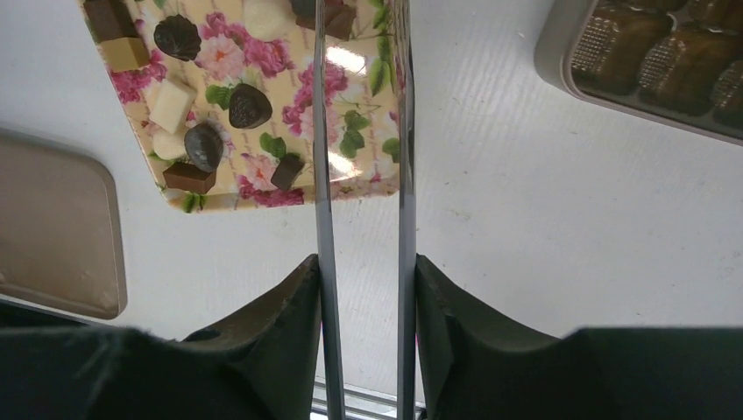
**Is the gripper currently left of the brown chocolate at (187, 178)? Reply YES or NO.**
NO.

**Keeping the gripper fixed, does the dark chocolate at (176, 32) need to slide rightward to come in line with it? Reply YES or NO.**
YES.

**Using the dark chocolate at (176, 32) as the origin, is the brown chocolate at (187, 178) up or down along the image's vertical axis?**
Down.

